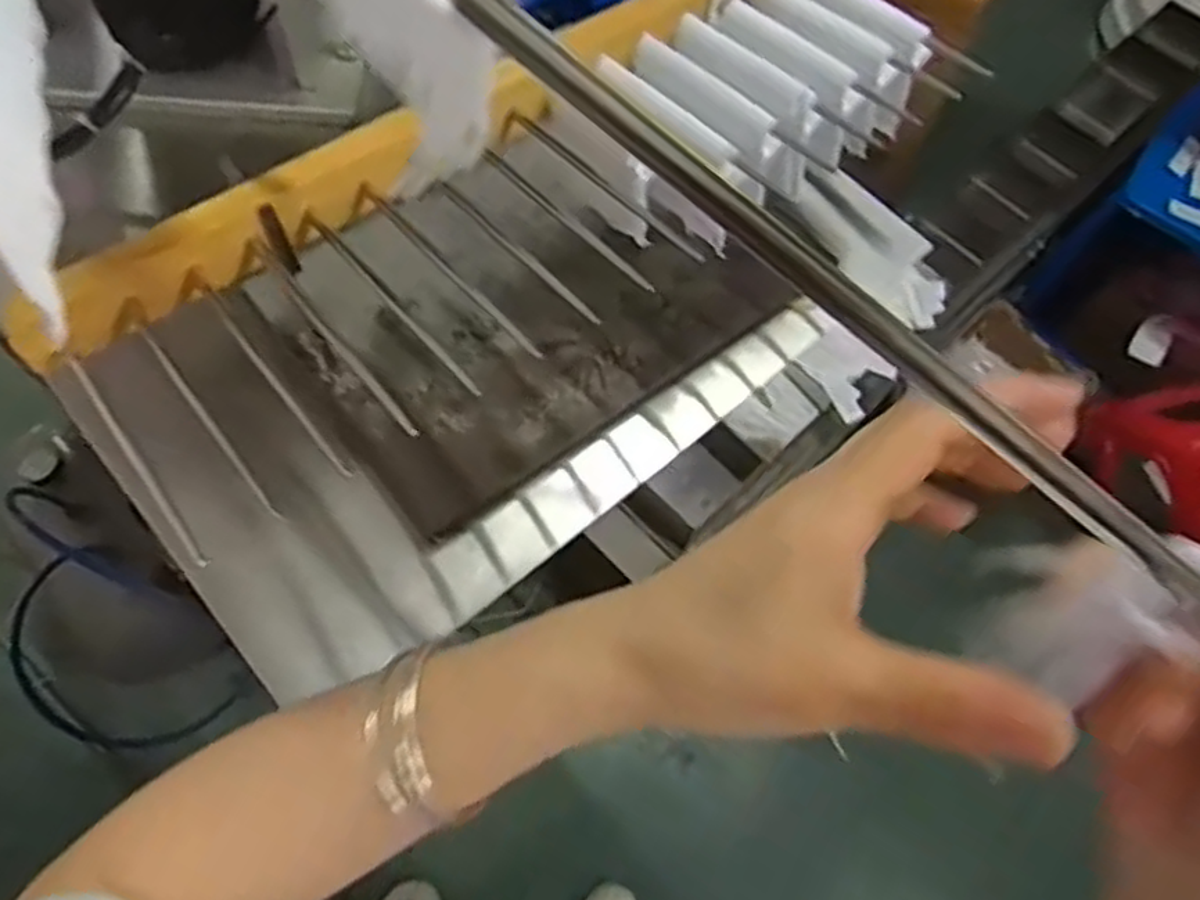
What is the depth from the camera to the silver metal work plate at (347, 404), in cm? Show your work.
Edge pixels: (185, 580), (743, 252)
Physical size across the line of sight: about 37.5 cm
Size in pixels = sqrt((743 - 185)^2 + (580 - 252)^2) = 647 px
Focal length: about 860 px
Depth = focal length * physical size / size in pixels = 860 * 37.5 / 647 = 49.8 cm
